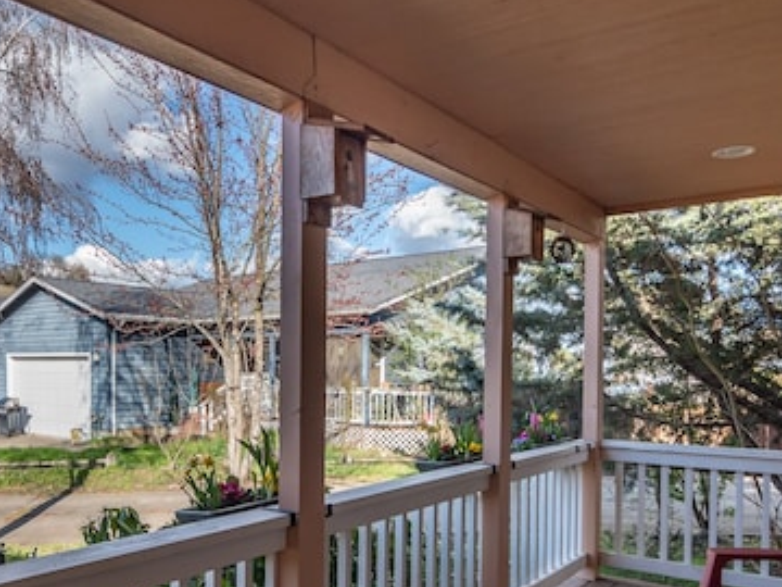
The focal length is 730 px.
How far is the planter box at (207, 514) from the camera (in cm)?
235.4
